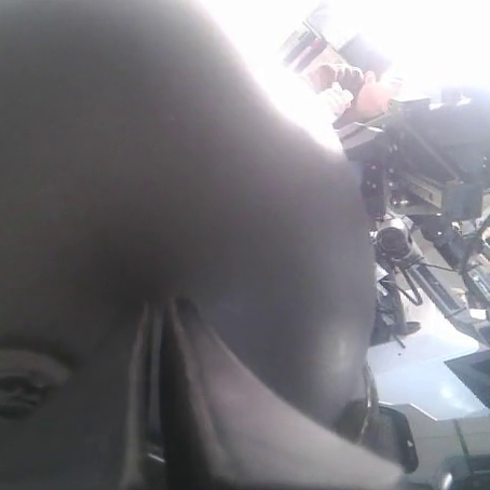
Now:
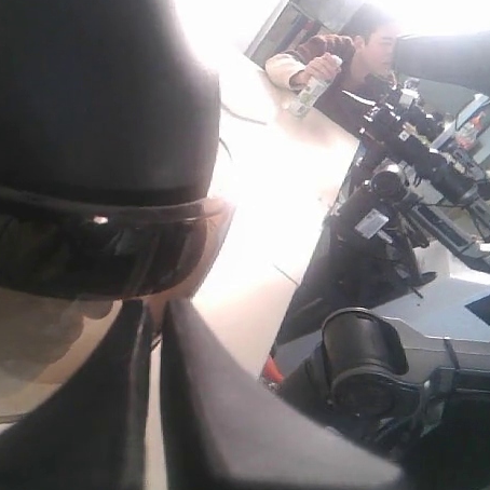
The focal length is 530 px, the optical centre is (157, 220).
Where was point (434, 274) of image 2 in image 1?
[418, 325]
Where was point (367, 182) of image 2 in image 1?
[372, 234]
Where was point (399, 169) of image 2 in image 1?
[404, 226]
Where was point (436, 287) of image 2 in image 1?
[419, 339]
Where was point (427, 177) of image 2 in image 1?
[431, 239]
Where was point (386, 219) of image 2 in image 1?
[385, 273]
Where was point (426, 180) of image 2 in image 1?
[429, 242]
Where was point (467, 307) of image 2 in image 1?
[446, 363]
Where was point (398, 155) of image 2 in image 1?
[406, 214]
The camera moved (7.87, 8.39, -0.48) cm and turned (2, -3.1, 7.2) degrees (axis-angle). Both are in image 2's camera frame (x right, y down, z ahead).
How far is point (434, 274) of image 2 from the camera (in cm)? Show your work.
In image 1: (418, 325)
Lens distortion: small
With the camera's turn undone = (418, 325) rotated by (-2, 3.1, -7.2) degrees = (469, 311)
Disparity in y = 311 - 274 = 37 px
Pixels from centre = 311 - 220 = 91 px
Depth = (focal length × move down - pixels from centre × move ahead) / disparity = (530 × 8.39 - 91 × (-0.48)) / 37 = (4446.7 - (-43.68)) / 37 = 4490.38 / 37 = 121.4 cm
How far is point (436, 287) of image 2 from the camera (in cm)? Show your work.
In image 1: (419, 339)
Lens distortion: small
With the camera's turn undone = (419, 339) rotated by (-2, 3.1, -7.2) degrees = (473, 325)
Disparity in y = 325 - 287 = 38 px
Pixels from centre = 325 - 220 = 105 px
Depth = (focal length × move down - pixels from centre × move ahead) / disparity = (530 × 8.39 - 105 × (-0.48)) / 38 = (4446.7 - (-50.4)) / 38 = 4497.1 / 38 = 118.3 cm
